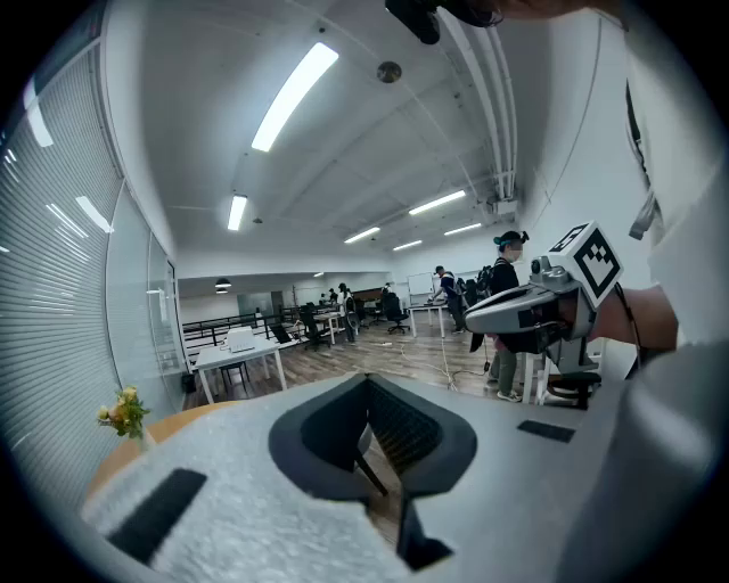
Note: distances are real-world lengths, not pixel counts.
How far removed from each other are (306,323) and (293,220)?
3.00 meters

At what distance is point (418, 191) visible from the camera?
4019mm

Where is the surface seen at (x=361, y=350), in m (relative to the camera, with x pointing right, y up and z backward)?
(-0.057, -1.350, -3.744)

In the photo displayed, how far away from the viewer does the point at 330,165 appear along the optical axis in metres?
2.89

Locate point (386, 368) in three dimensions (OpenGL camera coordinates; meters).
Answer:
(0.367, -1.274, -2.643)

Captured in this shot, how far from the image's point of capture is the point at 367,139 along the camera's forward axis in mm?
2362

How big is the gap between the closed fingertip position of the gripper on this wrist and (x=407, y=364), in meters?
2.87

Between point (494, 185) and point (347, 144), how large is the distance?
3248 millimetres

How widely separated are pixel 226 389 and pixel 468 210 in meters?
7.80

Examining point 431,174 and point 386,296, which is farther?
point 386,296

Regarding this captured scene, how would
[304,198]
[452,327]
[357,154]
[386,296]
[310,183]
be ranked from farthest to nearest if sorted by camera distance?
[386,296], [452,327], [304,198], [310,183], [357,154]

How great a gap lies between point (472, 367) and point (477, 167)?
3975mm

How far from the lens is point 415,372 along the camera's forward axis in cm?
232.8

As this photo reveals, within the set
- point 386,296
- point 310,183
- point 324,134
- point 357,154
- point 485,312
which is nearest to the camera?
point 485,312

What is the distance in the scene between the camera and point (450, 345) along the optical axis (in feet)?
10.06

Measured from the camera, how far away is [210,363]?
1.37 m

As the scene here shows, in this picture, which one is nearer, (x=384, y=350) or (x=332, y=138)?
(x=332, y=138)

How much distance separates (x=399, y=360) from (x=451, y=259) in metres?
4.66

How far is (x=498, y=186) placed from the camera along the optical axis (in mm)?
2761

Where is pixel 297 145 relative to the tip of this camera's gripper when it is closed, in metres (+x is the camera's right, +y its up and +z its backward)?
(-1.108, 2.472, -2.128)

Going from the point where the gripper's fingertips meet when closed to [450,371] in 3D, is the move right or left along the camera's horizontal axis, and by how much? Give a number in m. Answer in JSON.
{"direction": "right", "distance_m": 1.193}

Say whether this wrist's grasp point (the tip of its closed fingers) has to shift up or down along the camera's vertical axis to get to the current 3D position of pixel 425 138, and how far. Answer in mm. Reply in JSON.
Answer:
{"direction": "up", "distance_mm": 2731}

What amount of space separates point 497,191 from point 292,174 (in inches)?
180.36

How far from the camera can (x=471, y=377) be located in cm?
184.6

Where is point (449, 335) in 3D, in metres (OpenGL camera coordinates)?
(1.975, -1.045, -3.676)

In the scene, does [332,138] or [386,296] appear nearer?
[332,138]

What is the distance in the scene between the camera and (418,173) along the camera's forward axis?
3320mm
